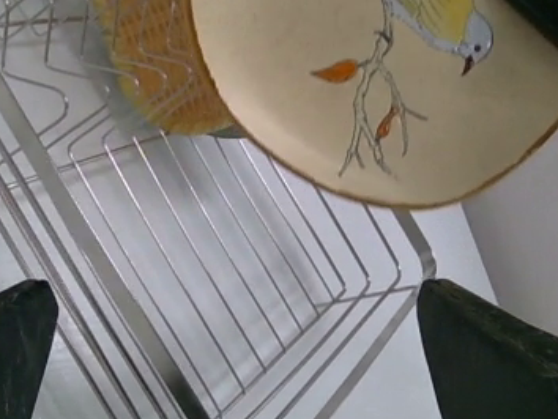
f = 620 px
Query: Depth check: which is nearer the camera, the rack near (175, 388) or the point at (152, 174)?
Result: The rack near (175, 388).
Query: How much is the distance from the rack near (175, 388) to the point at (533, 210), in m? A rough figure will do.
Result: 0.77m.
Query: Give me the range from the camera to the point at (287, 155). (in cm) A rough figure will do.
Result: 29cm.
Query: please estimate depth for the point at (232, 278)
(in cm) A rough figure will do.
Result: 51cm.
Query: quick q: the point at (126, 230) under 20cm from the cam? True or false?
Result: False.
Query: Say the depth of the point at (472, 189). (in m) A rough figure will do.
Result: 0.30m.
